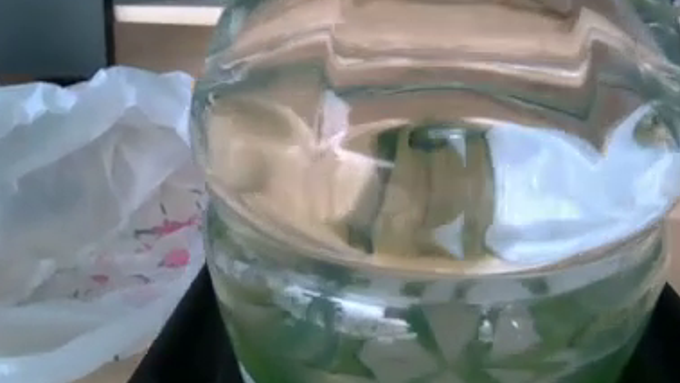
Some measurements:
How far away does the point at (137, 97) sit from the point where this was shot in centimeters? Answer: About 48 centimetres from the camera.
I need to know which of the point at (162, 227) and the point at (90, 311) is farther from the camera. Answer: My answer is the point at (162, 227).
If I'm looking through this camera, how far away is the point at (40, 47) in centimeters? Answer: Depth: 79 centimetres.
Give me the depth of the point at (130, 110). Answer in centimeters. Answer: The camera is 50 centimetres from the point at (130, 110).
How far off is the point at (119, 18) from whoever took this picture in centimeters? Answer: Approximately 77 centimetres.
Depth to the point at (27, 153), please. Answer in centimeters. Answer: I'd say 46 centimetres.
